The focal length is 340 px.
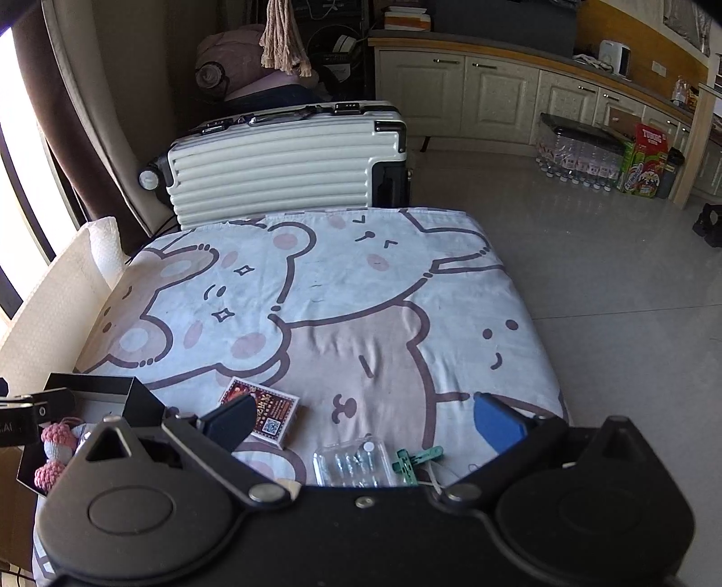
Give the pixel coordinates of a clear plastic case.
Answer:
(354, 463)

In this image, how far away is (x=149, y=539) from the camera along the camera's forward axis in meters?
0.038

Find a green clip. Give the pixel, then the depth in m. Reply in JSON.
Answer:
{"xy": [418, 458], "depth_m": 0.318}

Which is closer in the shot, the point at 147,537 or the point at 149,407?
the point at 147,537

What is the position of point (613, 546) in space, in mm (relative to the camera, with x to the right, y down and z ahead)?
(41, 37, 35)

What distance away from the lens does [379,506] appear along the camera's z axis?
5.5 centimetres

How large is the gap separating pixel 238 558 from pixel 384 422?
1.046 ft

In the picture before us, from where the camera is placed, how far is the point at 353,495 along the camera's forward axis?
2.32 inches

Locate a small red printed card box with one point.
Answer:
[262, 416]

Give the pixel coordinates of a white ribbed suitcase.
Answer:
[289, 158]

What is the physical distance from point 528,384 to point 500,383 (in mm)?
39

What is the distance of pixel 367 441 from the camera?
0.334 meters

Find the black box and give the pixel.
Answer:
(97, 389)

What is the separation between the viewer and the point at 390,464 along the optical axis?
31.8 cm

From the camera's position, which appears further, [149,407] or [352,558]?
[149,407]

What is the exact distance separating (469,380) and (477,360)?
0.114 ft

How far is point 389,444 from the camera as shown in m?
0.332

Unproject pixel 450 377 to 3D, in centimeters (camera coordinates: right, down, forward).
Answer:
(9.5, 6.3, 38.7)

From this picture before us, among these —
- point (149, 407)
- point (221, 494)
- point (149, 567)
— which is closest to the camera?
point (149, 567)

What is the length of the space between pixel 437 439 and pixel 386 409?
0.213ft

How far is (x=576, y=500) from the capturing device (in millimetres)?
49

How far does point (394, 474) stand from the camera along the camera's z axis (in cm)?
31.1
